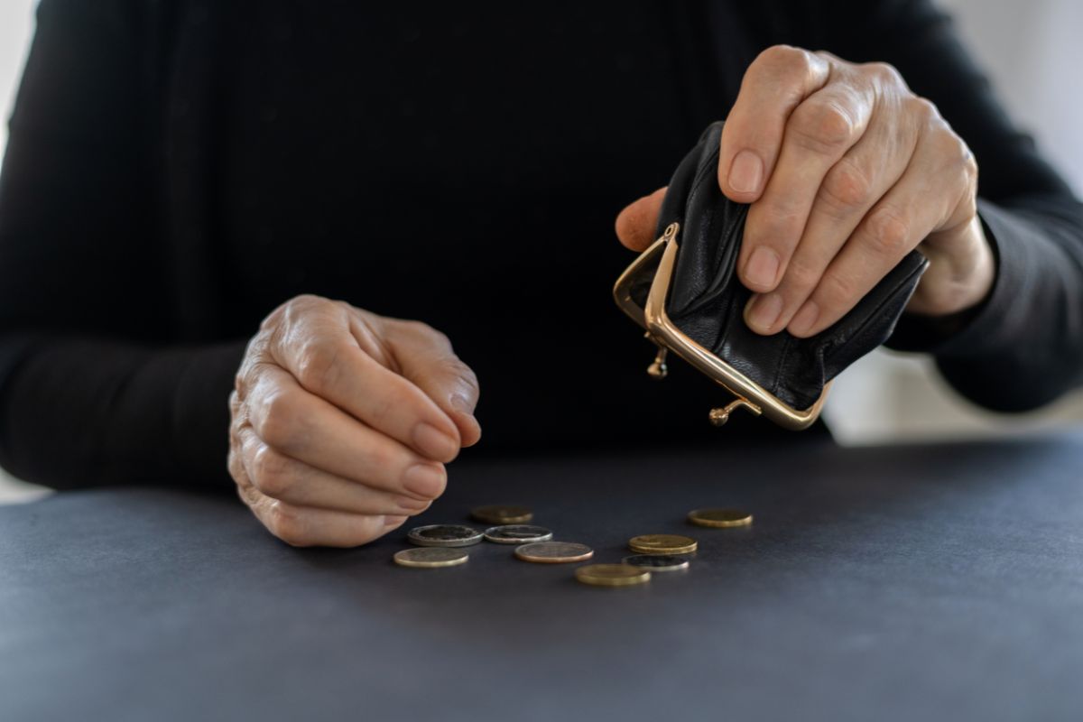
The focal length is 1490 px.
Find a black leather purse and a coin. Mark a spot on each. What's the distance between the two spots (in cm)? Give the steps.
Black leather purse: pixel (717, 302), depth ≈ 47.5 cm
Coin: pixel (553, 552), depth ≈ 44.9 cm
Offset in the image plane ≈ 9.3 cm
Depth offset = 47.5 - 44.9 = 2.6 cm
Straight-line distance = sqrt(offset in the image plane^2 + depth offset^2) = sqrt(9.3^2 + 2.6^2) = 9.7 cm
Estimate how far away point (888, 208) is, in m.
0.487
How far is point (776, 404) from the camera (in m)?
0.484
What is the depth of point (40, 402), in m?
0.622
